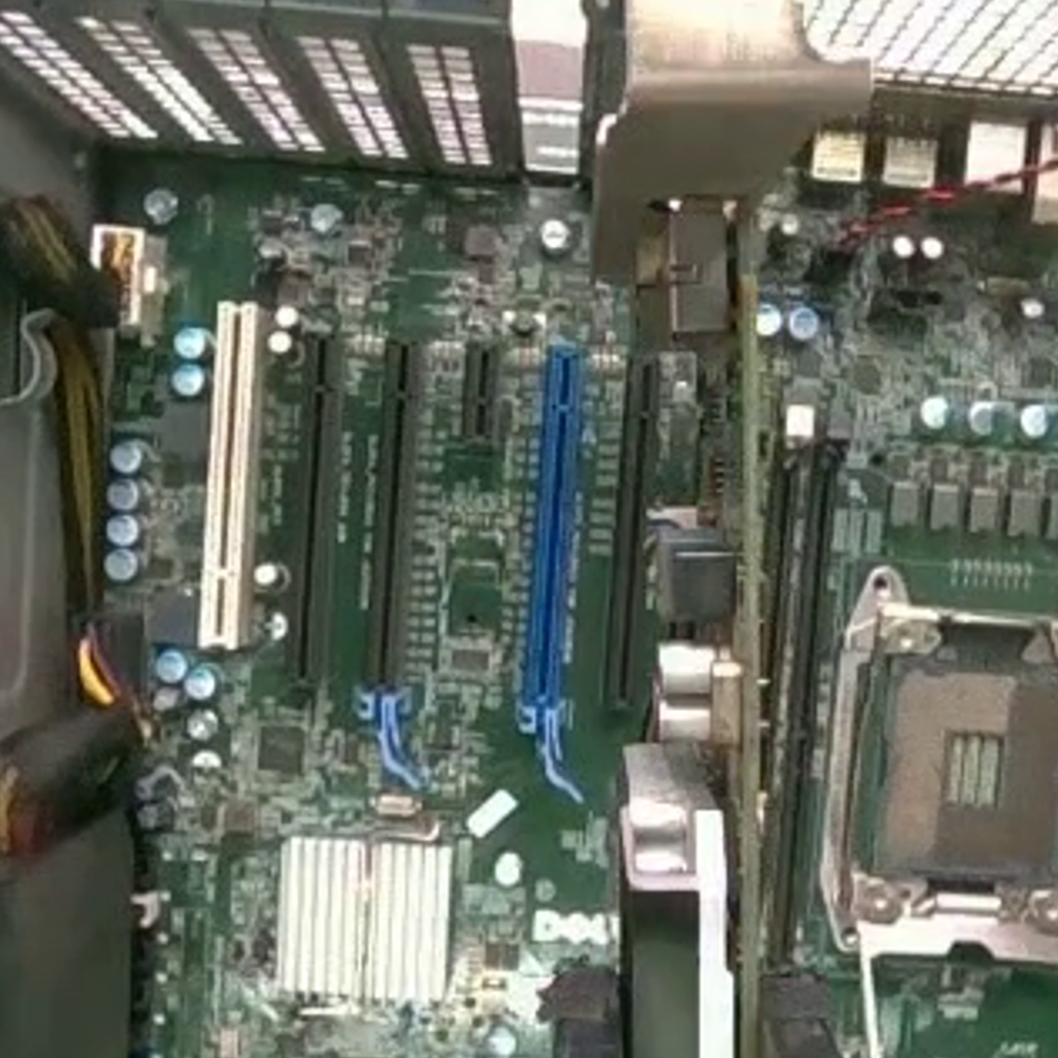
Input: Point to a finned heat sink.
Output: (366, 915)
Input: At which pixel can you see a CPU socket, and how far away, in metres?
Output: (965, 765), 0.352 metres
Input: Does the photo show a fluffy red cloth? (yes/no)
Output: no
